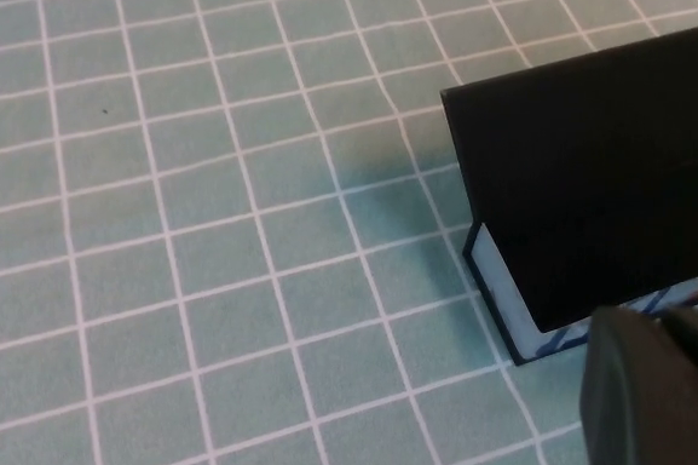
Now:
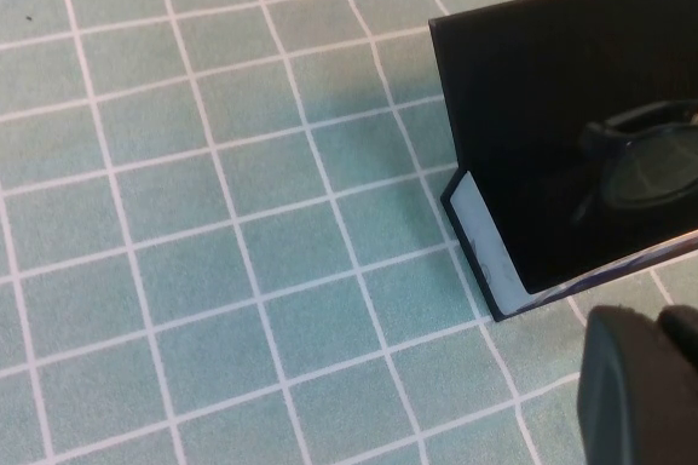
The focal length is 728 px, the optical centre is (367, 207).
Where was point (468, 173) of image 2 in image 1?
[483, 226]
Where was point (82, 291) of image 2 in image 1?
[137, 337]
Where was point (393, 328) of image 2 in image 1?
[417, 372]
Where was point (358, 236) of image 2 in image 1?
[385, 288]
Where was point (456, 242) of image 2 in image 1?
[478, 292]
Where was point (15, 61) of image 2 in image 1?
[91, 146]
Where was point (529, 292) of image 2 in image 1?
[542, 331]
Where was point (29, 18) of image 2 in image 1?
[105, 111]
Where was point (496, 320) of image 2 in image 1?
[517, 364]
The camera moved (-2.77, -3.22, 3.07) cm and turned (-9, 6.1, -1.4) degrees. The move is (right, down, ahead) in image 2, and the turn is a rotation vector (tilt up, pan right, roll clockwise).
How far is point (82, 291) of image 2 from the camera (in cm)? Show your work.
Match in image 1: (137, 337)
Lens distortion: small
With the camera's turn undone = (137, 337) rotated by (9, -6.1, 1.4) degrees = (51, 217)
Disparity in y = 217 - 291 = -74 px
Pixels from centre = 217 - 207 = 10 px
Depth = (focal length * move down - pixels from centre * move ahead) / disparity = (728 * (-3.22) - 10 * 3.07) / (-74) = (-2344.16 - 30.7) / (-74) = -2374.86 / (-74) = 32.1 cm
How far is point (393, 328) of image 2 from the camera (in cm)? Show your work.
Match in image 1: (417, 372)
Lens distortion: small
With the camera's turn undone = (417, 372) rotated by (9, -6.1, 1.4) degrees = (336, 255)
Disparity in y = 255 - 328 = -73 px
Pixels from centre = 255 - 207 = 48 px
Depth = (focal length * move down - pixels from centre * move ahead) / disparity = (728 * (-3.22) - 48 * 3.07) / (-73) = (-2344.16 - 147.36) / (-73) = -2491.52 / (-73) = 34.1 cm
